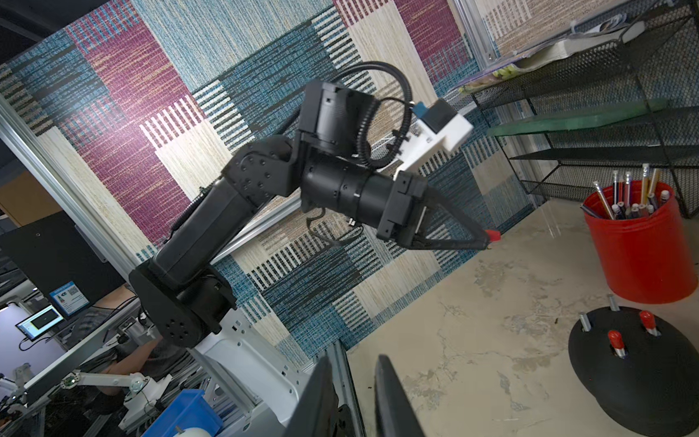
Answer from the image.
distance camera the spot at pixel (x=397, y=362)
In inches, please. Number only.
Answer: 24.7
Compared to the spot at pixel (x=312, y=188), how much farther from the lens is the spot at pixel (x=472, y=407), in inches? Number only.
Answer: 6.3
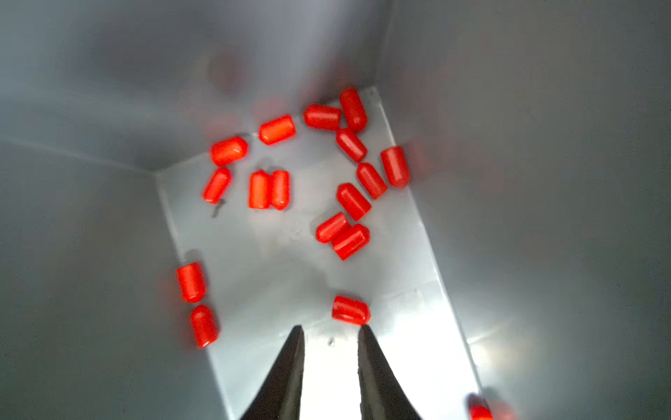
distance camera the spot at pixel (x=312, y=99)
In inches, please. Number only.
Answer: 4.8
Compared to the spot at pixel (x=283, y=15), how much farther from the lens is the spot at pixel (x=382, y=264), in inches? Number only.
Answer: 2.2
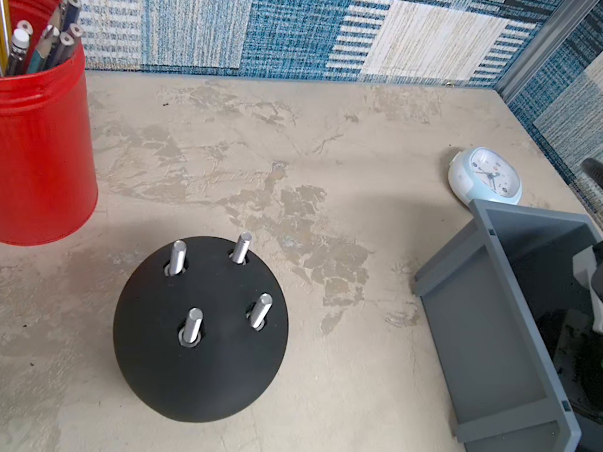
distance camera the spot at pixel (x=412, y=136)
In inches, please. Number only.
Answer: 23.6
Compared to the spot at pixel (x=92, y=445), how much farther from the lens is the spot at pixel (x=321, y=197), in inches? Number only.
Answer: 8.3
